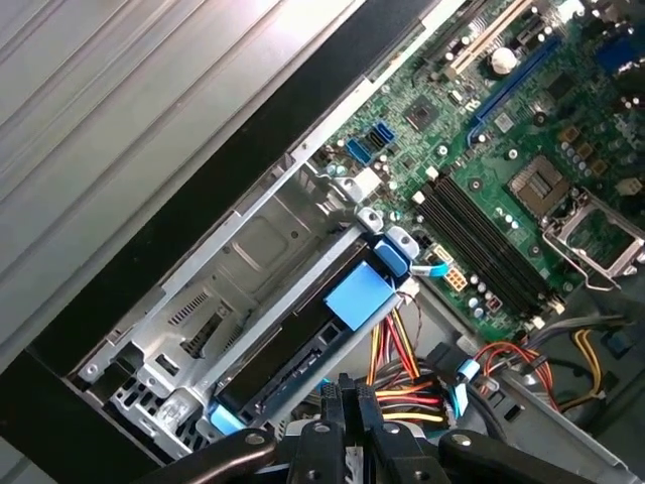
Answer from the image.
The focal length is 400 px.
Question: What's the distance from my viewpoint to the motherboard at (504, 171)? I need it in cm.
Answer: 32.8 centimeters

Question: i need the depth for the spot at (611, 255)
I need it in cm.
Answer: 32.9 centimeters

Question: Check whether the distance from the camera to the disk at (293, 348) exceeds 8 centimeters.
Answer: Yes

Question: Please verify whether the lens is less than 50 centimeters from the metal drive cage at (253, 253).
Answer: Yes

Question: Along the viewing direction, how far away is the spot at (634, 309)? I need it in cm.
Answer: 30.7 centimeters

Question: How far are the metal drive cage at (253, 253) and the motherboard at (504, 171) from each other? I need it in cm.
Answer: 21.9 centimeters

